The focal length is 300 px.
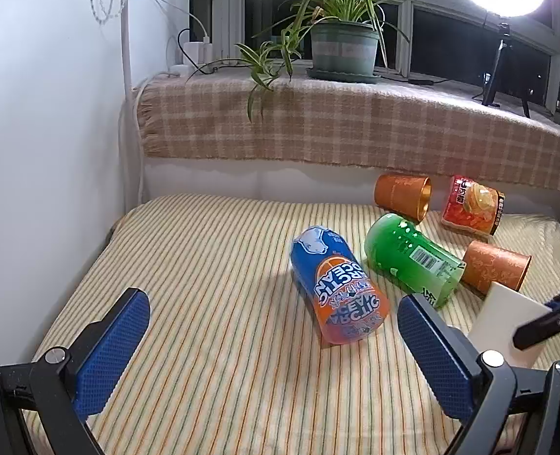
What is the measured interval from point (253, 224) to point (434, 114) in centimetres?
34.1

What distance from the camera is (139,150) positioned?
19.21 inches

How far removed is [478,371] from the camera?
62 millimetres

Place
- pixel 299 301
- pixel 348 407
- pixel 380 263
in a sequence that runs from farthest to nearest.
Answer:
pixel 380 263, pixel 299 301, pixel 348 407

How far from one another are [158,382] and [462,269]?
0.314 metres

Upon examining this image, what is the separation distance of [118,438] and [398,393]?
0.232 metres

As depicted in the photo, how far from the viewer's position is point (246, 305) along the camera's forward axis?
30.5 centimetres

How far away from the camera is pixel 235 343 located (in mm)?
264

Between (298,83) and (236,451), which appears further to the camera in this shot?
(298,83)

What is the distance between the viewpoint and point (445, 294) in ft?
0.927

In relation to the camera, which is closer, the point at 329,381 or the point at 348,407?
the point at 348,407

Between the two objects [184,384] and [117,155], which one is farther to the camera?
[117,155]

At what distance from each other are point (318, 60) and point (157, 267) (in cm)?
45.5

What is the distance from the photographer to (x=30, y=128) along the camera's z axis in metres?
0.249

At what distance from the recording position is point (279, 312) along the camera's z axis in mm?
300

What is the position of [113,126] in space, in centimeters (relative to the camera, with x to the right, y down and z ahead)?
(-27.7, -16.5, 42.5)

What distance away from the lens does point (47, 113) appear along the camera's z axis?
272 mm

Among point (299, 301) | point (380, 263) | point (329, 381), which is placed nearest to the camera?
point (329, 381)

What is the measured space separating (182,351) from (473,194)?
17.11 inches

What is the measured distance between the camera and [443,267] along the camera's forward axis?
0.905 feet

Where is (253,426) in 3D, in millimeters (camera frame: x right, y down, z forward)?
(-19, 154, 195)

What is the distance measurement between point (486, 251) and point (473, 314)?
0.245 ft

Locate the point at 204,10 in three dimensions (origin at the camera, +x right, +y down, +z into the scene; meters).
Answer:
(-0.267, -0.770, 0.845)
